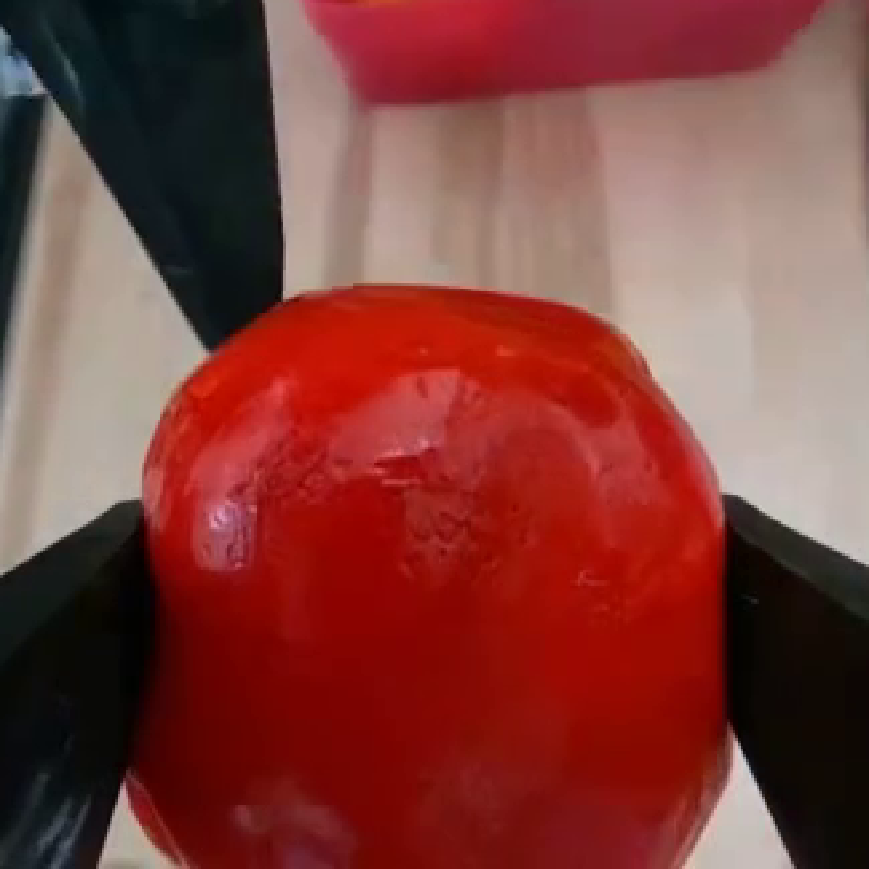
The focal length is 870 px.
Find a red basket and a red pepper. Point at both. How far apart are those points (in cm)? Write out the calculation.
Red basket: at (696, 17), depth ≈ 29.0 cm
Red pepper: at (434, 520), depth ≈ 8.3 cm
Offset in the image plane ≈ 17.7 cm
Depth offset = 29.0 − 8.3 = 20.7 cm
Distance = √(offset in the image plane² + depth offset²) = √(17.7² + 20.7²) = 27.2 cm
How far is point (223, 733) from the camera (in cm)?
8.6
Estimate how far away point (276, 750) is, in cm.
8.4
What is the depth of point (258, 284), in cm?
12.1
